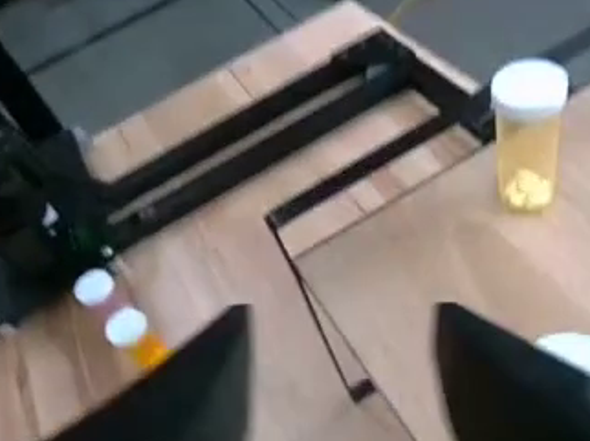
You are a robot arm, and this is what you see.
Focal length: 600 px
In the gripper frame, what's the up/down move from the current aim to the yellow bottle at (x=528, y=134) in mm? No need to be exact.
up: 9 millimeters
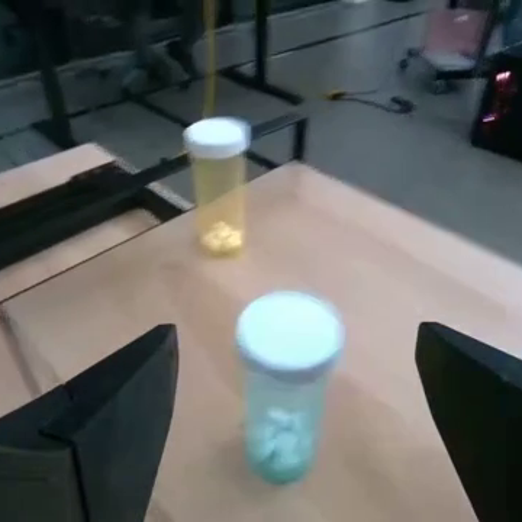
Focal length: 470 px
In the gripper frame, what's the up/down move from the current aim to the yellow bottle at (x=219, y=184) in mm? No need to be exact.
up: 12 millimeters
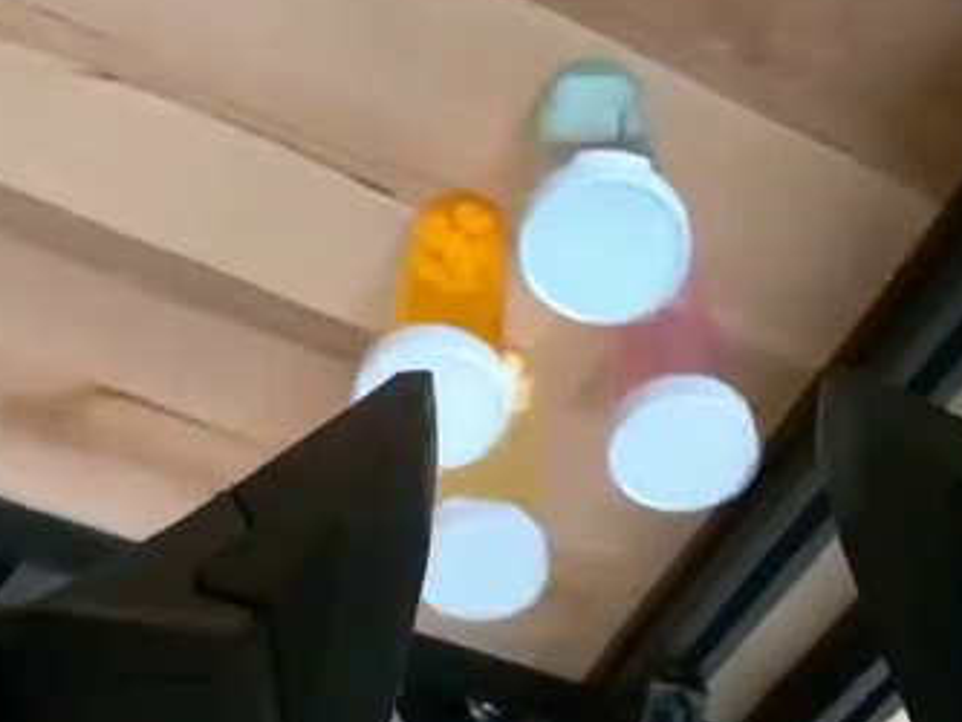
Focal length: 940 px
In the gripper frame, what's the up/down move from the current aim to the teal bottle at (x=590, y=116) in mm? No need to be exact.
up: 11 millimeters
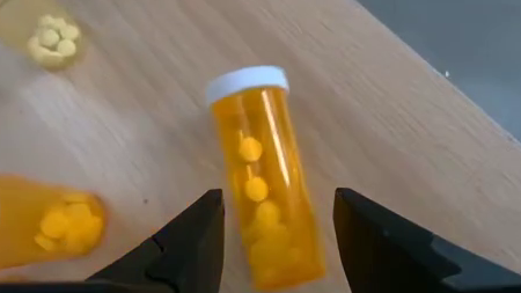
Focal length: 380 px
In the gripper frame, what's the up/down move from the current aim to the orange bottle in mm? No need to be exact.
up: 7 millimeters
